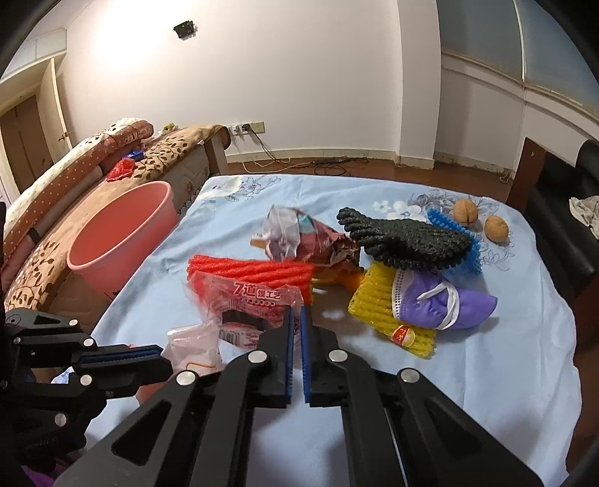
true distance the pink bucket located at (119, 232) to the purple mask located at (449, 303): 53.1 cm
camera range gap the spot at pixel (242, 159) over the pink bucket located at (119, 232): 135.8 cm
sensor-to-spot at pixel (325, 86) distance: 127.2 cm
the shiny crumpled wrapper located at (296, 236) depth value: 14.9 cm
